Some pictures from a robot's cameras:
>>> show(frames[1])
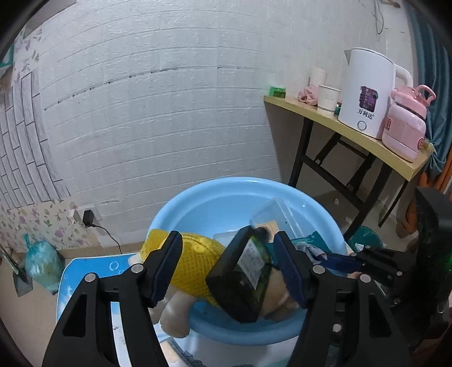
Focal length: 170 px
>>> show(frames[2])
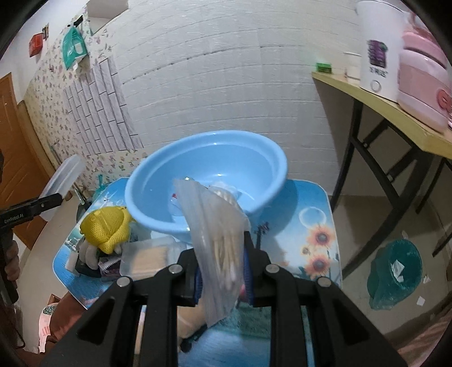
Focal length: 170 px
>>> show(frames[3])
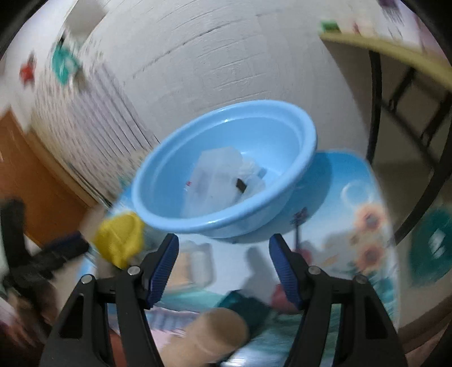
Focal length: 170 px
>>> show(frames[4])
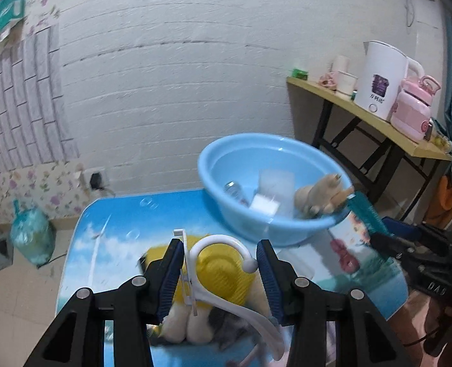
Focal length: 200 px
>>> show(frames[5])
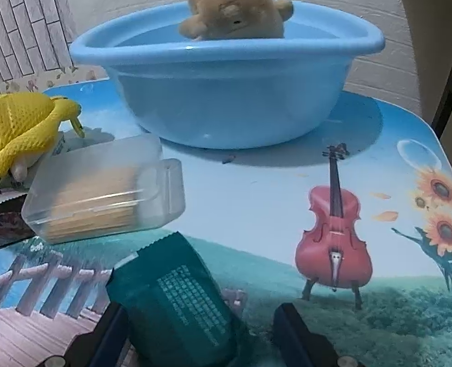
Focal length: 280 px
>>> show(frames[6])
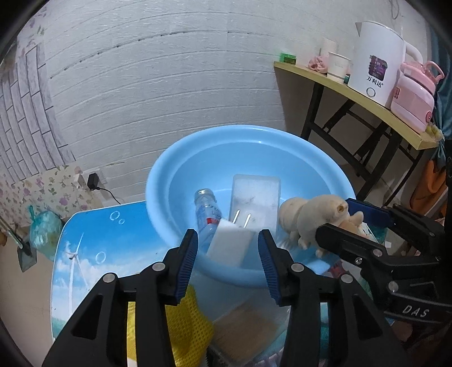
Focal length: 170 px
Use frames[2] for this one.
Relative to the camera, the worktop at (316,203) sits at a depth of 28.4 cm.
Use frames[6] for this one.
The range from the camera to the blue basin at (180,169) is 23.9 cm.
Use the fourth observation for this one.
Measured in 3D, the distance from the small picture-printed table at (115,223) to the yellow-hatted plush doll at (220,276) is 23.1 cm.
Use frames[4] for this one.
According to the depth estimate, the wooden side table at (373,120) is 37.1 cm from the camera.
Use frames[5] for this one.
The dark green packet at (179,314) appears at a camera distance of 11.5 cm.
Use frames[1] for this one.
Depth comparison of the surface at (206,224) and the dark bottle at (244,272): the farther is the surface at (206,224).
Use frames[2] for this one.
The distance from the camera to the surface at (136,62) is 57.1 cm.
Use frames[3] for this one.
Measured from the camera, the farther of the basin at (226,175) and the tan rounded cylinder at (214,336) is the basin.
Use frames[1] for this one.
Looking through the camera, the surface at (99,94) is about 39.7 cm away.
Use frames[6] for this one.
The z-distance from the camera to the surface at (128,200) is 81.3 cm.
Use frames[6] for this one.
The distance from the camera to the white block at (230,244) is 16.5 cm.
